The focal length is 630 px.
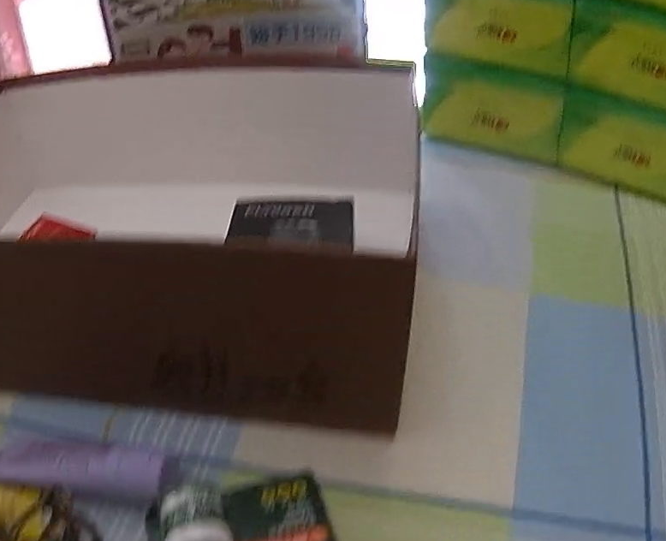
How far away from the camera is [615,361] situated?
373mm

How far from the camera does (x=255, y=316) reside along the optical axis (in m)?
0.285

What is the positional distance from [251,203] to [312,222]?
47mm

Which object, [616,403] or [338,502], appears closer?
[338,502]

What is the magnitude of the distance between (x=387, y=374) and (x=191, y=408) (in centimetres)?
11.2

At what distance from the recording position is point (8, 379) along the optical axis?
1.130 feet

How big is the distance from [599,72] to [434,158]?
17.1cm

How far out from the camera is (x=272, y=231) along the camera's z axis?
1.301 ft

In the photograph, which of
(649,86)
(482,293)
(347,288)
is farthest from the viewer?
(649,86)

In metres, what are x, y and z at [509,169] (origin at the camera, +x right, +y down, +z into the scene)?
(0.158, -0.094, 0.557)

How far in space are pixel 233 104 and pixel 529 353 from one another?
0.284 metres

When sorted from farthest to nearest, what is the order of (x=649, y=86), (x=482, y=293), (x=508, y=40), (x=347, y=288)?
1. (x=508, y=40)
2. (x=649, y=86)
3. (x=482, y=293)
4. (x=347, y=288)

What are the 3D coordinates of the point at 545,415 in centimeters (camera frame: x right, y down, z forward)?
(12.1, 7.6, 34.1)

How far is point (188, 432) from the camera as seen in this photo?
1.087 feet

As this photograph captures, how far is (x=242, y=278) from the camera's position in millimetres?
272

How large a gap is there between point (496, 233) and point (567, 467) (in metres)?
0.210

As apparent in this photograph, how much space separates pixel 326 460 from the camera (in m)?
0.318

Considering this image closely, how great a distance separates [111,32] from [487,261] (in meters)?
0.365

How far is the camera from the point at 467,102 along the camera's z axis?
0.565m

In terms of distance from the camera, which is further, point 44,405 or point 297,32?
point 297,32

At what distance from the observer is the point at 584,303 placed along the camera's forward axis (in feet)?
1.366

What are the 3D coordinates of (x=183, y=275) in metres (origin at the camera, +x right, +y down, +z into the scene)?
(-0.064, 0.001, 0.274)

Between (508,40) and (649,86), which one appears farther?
(508,40)
